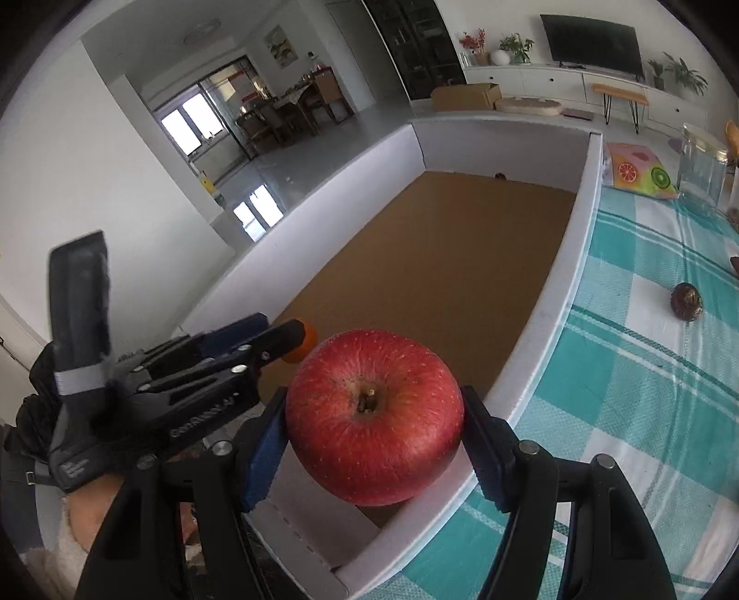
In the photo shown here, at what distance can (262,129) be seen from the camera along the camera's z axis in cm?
351.1

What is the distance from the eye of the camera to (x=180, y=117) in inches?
112.96

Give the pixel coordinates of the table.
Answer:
(647, 369)

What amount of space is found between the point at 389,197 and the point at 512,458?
401 millimetres

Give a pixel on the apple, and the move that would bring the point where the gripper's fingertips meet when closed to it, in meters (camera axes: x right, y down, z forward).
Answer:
[374,416], offset (-0.001, -0.005, -0.043)

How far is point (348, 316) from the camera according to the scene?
30.5 cm

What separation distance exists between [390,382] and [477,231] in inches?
10.88

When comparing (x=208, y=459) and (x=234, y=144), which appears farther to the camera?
(x=234, y=144)

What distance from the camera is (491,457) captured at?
7.0 centimetres

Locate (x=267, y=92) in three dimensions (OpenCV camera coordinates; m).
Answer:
(-1.773, -3.743, 3.367)

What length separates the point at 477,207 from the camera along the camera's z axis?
33.4cm

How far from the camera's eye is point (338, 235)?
365 mm

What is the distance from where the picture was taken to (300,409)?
89 mm

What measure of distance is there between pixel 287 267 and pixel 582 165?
0.394 meters

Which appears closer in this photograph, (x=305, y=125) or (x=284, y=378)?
(x=284, y=378)

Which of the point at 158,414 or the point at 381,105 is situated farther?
the point at 381,105

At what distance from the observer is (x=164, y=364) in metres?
0.139

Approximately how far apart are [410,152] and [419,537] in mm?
466

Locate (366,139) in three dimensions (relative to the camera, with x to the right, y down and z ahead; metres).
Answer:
(-0.075, -1.798, 2.459)
